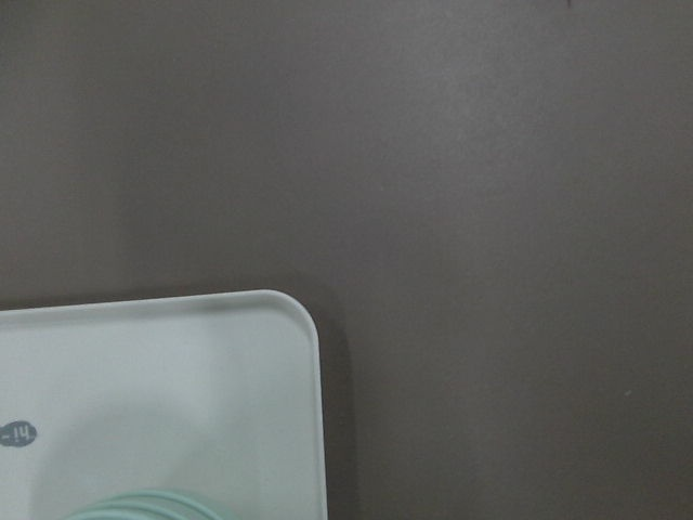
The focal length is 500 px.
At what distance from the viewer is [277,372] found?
1.027ft

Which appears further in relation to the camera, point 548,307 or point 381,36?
point 381,36

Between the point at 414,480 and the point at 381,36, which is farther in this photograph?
the point at 381,36

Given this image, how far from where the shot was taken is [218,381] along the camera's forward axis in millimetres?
316

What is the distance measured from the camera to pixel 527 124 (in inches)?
12.67

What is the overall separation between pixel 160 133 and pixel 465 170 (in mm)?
209

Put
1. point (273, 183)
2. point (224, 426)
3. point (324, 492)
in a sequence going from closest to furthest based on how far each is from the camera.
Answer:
1. point (324, 492)
2. point (224, 426)
3. point (273, 183)

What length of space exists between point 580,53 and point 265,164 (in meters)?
0.218

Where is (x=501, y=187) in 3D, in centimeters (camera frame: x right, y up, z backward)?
(9.8, 4.5, -31.8)

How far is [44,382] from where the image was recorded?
0.328m

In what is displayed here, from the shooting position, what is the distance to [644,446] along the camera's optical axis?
0.940ft

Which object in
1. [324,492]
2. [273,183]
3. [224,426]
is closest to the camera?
[324,492]

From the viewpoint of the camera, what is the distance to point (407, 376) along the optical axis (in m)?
0.306

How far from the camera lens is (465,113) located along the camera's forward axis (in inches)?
12.88

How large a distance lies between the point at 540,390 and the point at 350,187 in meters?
0.171

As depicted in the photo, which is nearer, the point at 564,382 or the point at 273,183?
the point at 564,382

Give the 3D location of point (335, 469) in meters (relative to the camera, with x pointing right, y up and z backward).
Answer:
(-0.008, -0.127, -0.302)

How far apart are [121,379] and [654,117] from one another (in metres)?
0.378

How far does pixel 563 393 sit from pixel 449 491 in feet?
0.289

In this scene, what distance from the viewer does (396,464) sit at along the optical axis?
29.9cm

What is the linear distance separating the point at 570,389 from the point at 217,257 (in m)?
0.233

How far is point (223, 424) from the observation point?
31.2cm

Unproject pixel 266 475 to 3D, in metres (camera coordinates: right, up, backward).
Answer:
(-0.049, -0.132, -0.304)
